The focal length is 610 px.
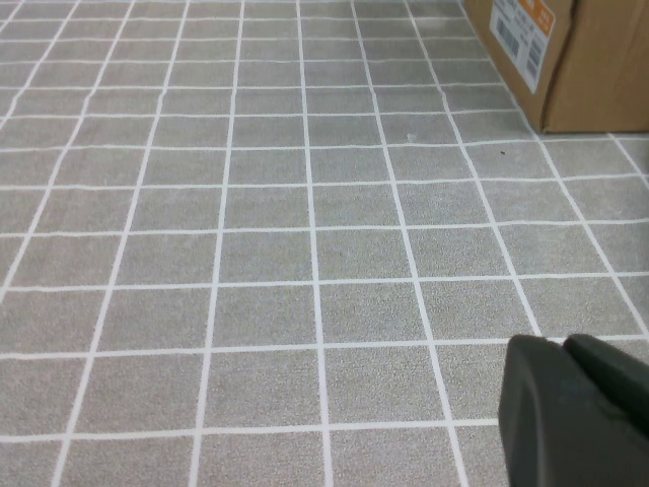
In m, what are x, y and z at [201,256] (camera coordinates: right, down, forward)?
(-0.062, -0.001, 0.318)

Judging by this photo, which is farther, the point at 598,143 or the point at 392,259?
the point at 598,143

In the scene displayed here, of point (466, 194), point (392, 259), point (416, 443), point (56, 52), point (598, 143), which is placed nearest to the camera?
point (416, 443)

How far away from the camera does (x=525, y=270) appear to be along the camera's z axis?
1.017 feet

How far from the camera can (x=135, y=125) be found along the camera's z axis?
1.346ft

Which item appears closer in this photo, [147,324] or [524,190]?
[147,324]

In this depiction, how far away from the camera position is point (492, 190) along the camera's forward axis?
1.178ft

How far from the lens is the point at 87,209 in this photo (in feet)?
1.132

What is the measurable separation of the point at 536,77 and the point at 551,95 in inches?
0.84

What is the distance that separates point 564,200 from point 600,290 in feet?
0.236

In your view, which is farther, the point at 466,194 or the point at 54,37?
the point at 54,37

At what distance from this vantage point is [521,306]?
0.958 feet

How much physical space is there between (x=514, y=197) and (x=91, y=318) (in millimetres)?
236

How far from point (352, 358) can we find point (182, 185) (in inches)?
6.26

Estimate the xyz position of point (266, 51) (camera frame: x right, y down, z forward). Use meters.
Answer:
(-0.044, -0.165, 0.495)

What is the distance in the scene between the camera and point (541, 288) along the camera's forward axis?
0.301 meters

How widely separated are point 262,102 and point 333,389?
0.245 meters

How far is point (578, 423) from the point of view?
0.079 m

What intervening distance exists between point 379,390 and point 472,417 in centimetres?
3.8

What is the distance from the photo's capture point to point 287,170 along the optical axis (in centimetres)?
37.3

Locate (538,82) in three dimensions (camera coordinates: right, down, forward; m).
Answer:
(0.139, -0.112, 0.396)

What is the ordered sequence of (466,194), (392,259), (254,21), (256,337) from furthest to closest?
1. (254,21)
2. (466,194)
3. (392,259)
4. (256,337)

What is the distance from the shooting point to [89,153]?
38.6cm
